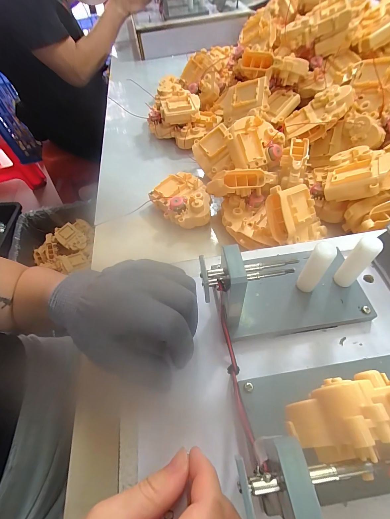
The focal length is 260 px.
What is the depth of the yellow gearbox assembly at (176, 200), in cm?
37.6
